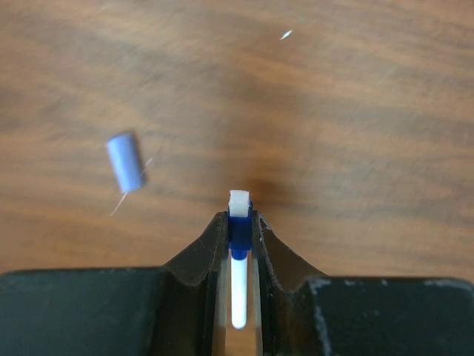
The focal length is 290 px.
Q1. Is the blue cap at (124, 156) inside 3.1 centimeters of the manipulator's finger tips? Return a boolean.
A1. False

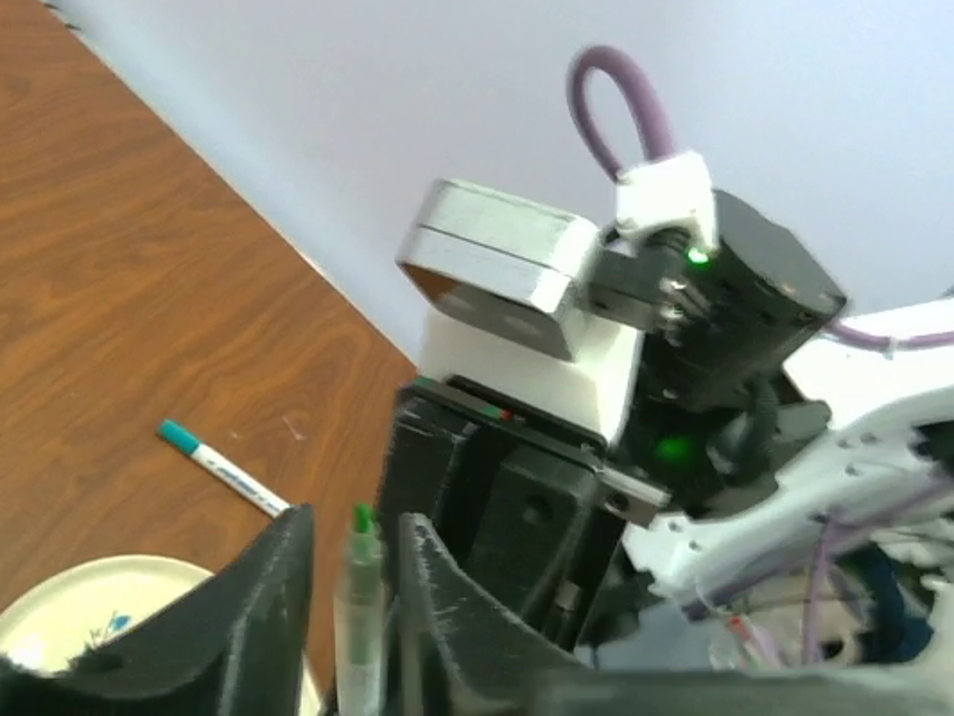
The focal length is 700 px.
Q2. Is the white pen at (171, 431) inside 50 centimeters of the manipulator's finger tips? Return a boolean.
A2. True

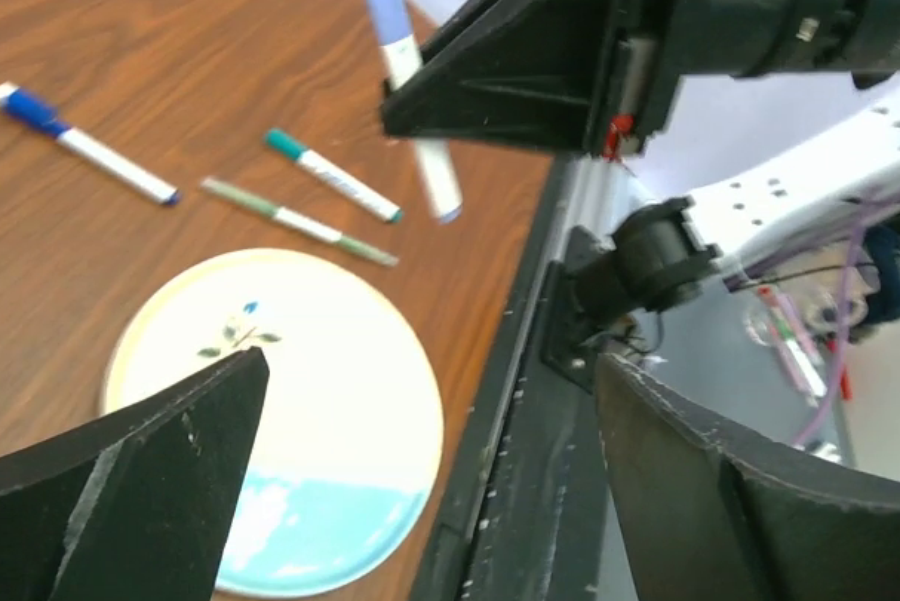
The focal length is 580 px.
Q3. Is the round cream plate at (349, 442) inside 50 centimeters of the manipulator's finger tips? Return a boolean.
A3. True

